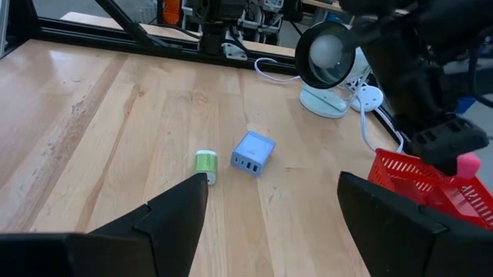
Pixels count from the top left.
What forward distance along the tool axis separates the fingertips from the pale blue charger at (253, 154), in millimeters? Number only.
206

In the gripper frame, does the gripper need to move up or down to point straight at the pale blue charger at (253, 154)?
down

